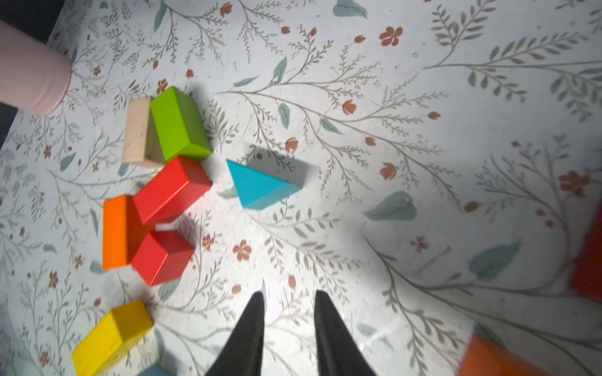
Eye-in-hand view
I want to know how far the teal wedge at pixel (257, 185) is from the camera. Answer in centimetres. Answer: 15.0
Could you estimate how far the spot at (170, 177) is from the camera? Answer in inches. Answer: 7.0
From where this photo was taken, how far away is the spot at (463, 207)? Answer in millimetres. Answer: 135
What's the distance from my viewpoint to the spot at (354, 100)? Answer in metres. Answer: 0.168
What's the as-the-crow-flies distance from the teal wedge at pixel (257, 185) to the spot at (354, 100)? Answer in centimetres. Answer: 9.9
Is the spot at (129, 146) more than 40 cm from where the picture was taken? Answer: nope
